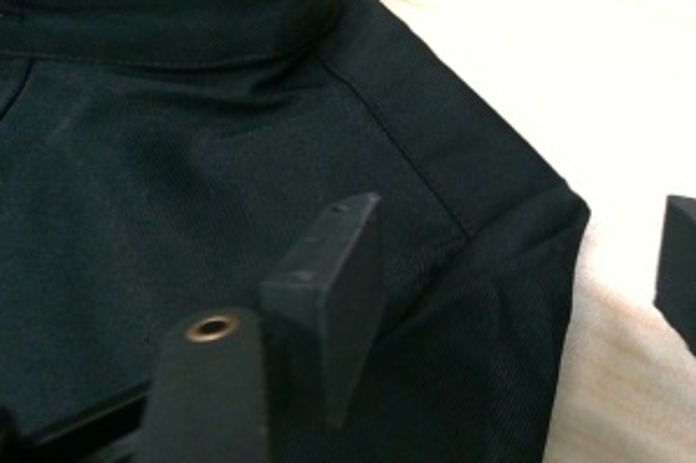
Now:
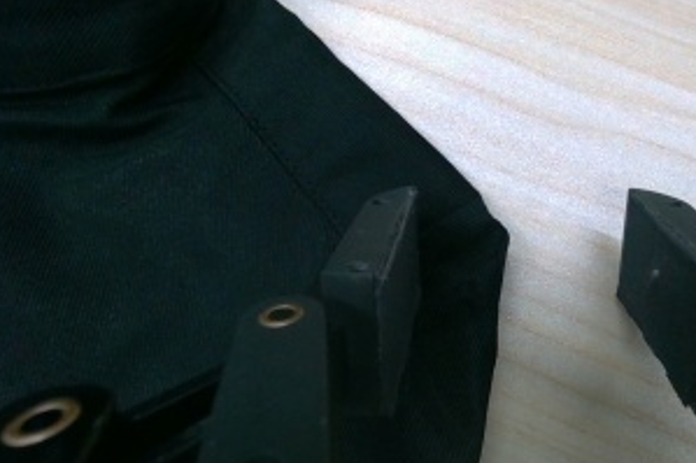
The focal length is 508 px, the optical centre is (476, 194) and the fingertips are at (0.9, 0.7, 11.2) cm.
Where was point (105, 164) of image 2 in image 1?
[245, 132]
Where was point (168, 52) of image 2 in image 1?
[301, 45]
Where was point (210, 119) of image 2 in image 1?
[332, 103]
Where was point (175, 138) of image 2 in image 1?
[302, 116]
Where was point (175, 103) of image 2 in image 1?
[300, 88]
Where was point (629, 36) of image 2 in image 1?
out of view
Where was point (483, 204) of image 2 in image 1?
[568, 187]
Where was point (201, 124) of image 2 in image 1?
[324, 107]
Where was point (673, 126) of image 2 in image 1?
out of view
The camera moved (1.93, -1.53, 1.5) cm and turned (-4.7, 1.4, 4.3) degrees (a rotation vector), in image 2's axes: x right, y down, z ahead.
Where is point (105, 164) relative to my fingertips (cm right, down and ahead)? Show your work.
Same point in image 1: (245, 132)
Lens distortion: small
Corrected for the turn = (245, 132) rotated by (4.7, -1.4, -4.3) degrees = (221, 107)
Shift in x = 221 - 105 = 116 px
Pixels from centre = 221 - 476 = -255 px
Depth = (focal length * move right - pixels from centre * move ahead) / shift = (508 * 1.93 - (-255) * 1.5) / 116 = (980.44 - (-382.5)) / 116 = 1362.94 / 116 = 11.7 cm
Right of the camera = (x - centre x) * depth / focal length = (105 - 476) * 11.7 / 508 = -8.5 cm
Down from the camera = (y - centre y) * depth / focal length = (164 - 194) * 11.7 / 508 = -0.7 cm
From the fingertips = (right, down, depth) - fingertips = (-8.5, -0.7, 11.7) - (0.9, 0.7, 11.2) = (-9.4, -1.4, 0.5) cm
Between the fingers? no
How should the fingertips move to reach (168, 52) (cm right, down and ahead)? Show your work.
Same point in image 1: (301, 45)
Lens distortion: small
Corrected for the turn = (301, 45) rotated by (4.7, -1.4, -4.3) degrees = (269, 12)
Shift in x = 269 - 168 = 101 px
Pixels from centre = 269 - 476 = -207 px
Depth = (focal length * move right - pixels from centre * move ahead) / shift = (508 * 1.93 - (-207) * 1.5) / 101 = (980.44 - (-310.5)) / 101 = 1290.94 / 101 = 12.8 cm
Right of the camera = (x - centre x) * depth / focal length = (168 - 476) * 12.8 / 508 = -7.8 cm
Down from the camera = (y - centre y) * depth / focal length = (52 - 194) * 12.8 / 508 = -3.6 cm
From the fingertips = (right, down, depth) - fingertips = (-7.8, -3.6, 12.8) - (0.9, 0.7, 11.2) = (-8.7, -4.3, 1.6) cm
Between the fingers? no
